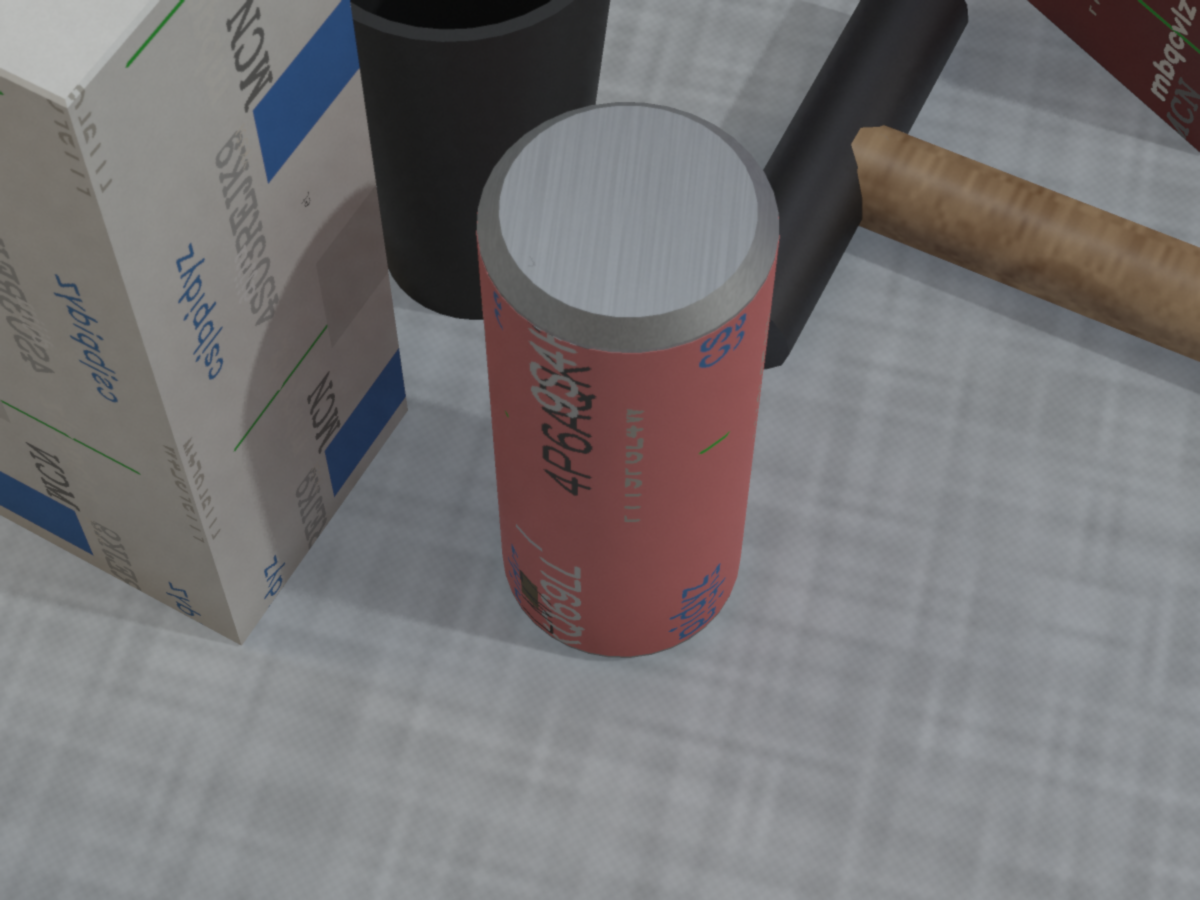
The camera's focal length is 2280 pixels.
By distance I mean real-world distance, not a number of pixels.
Q: how far away is point (488,517) from point (64,505)
A: approx. 9cm
Q: Distance from camera: which is greater, point (838,10) or point (521,818)?
A: point (838,10)
Q: Check: point (765,434) nearer than 80cm to camera? (Y/N)
A: Y
Q: Which would the camera see as farther away: point (691,377) or point (488,517)?
A: point (488,517)
